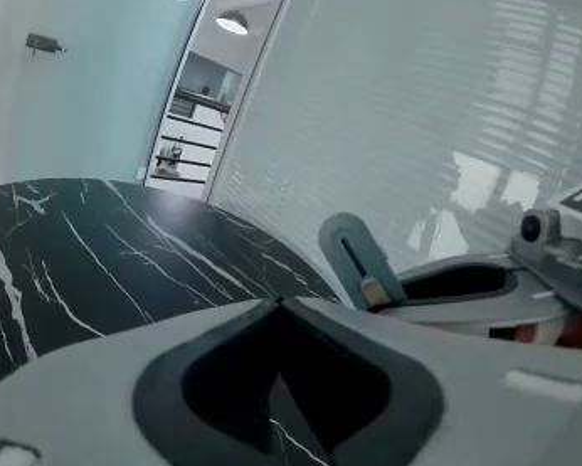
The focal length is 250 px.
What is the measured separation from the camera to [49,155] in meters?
1.150

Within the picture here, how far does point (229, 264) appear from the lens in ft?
1.738

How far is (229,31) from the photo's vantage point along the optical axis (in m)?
1.969

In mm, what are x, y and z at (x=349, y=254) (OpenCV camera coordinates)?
(32, 13, 142)

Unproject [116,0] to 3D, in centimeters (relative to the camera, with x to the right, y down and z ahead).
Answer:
(-102.9, -130.0, 89.1)

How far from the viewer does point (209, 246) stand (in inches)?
21.89

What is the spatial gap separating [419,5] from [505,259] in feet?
2.202

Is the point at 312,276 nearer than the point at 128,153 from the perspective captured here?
Yes

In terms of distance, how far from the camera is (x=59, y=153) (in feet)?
3.920

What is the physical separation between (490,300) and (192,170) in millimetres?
2566

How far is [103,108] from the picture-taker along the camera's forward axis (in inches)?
48.83

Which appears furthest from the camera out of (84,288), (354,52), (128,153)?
(128,153)

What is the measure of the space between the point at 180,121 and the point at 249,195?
64.35 inches

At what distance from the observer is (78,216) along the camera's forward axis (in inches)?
16.61

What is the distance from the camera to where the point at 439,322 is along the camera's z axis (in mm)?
114

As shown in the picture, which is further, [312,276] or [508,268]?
[312,276]

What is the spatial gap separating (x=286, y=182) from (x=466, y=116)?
51.0 cm

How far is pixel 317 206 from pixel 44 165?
170.5 cm

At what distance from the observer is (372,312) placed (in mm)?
143

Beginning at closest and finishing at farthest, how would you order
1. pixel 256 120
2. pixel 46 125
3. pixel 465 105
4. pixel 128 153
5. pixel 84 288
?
pixel 84 288, pixel 465 105, pixel 256 120, pixel 46 125, pixel 128 153

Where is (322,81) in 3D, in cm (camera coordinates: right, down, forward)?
(9.6, -43.6, 64.9)

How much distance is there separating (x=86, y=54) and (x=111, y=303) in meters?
1.589
